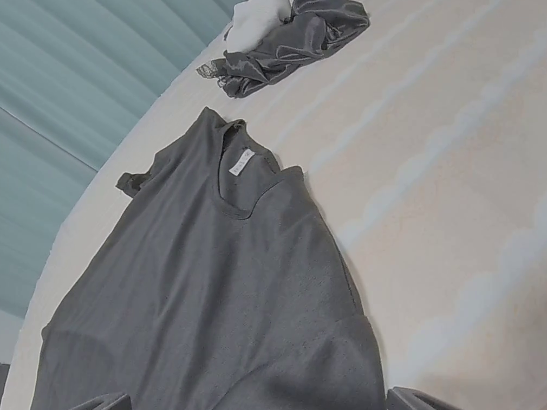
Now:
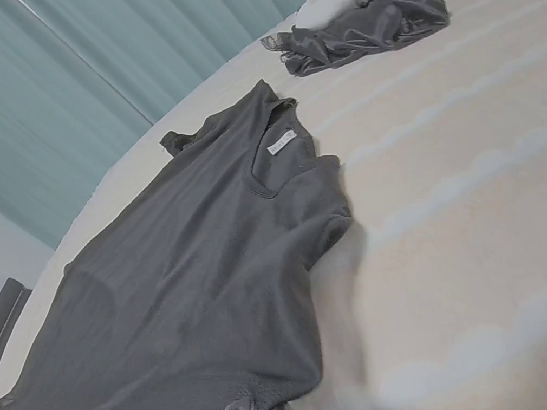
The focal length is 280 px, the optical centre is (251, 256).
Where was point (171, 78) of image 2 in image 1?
[107, 122]
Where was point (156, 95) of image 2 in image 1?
[95, 142]
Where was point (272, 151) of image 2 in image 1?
[234, 172]
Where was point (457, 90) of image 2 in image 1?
[394, 83]
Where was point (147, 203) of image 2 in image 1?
[116, 248]
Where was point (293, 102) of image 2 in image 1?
[241, 123]
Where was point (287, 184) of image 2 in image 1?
[258, 202]
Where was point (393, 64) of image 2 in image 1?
[328, 70]
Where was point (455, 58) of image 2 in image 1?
[384, 54]
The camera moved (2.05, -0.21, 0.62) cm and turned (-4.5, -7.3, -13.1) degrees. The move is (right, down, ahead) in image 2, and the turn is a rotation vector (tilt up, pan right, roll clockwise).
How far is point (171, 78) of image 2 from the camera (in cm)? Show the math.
Match in image 1: (107, 122)
Lens distortion: too large to triangulate
Depth by eye ≈ 144.0 cm
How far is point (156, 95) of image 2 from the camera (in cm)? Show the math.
Match in image 1: (95, 142)
Lens distortion: too large to triangulate
Depth by eye ≈ 150.7 cm
